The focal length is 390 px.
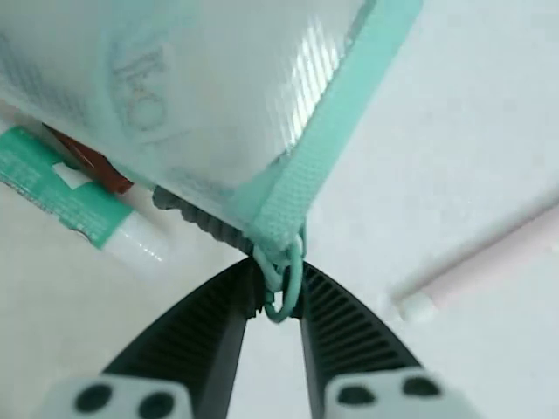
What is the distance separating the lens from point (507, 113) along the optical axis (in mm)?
145

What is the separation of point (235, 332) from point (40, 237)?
110 mm

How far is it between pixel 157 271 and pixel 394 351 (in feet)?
0.353

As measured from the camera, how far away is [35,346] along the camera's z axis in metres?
0.186

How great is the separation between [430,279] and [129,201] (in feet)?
0.422

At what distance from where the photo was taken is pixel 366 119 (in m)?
0.148

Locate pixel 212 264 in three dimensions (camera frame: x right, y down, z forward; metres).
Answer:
(-0.032, 0.023, 0.168)

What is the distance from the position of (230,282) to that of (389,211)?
74 millimetres

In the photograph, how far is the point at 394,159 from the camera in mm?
152

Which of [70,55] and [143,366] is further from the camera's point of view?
[70,55]

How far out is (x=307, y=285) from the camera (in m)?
0.120

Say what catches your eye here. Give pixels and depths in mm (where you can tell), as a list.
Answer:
- teal zipper pull ring (281, 280)
- pale stick (489, 254): 159 mm

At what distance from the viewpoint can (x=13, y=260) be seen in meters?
0.172

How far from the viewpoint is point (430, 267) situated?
16.6cm

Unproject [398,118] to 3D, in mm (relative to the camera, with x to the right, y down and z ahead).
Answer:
(42, -34, 147)

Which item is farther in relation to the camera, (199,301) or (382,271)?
(382,271)

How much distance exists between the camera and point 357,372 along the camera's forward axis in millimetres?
83

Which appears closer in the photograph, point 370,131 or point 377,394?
point 377,394
